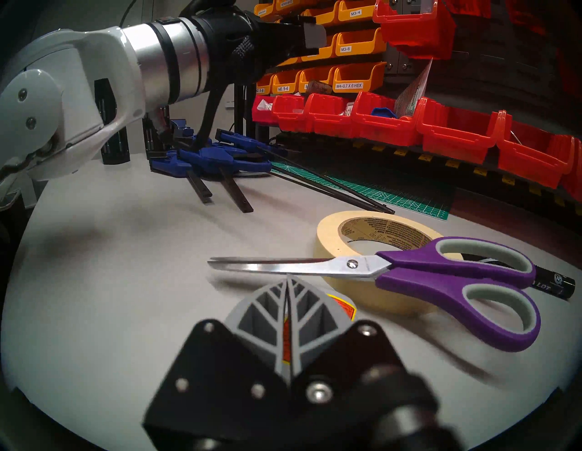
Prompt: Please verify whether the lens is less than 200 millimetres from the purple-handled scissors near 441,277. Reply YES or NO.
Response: YES

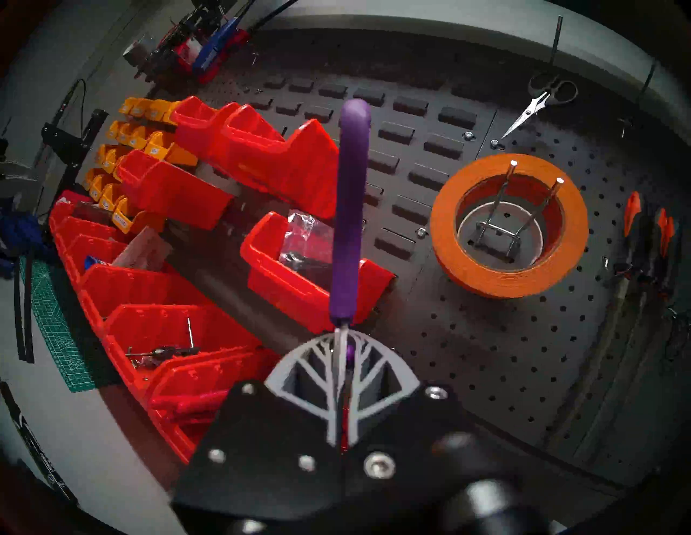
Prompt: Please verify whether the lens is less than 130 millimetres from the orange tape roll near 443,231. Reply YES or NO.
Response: NO

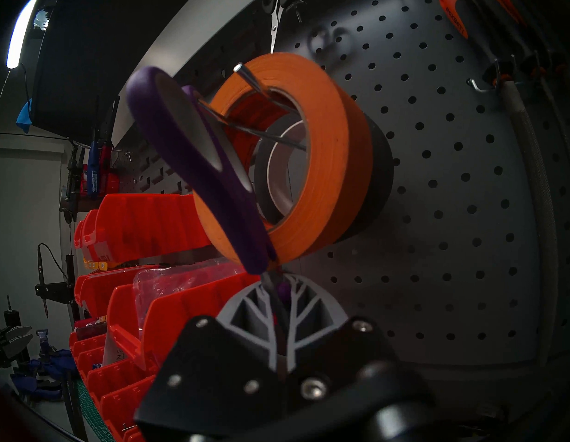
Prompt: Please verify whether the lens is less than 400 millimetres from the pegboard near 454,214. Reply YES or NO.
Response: YES

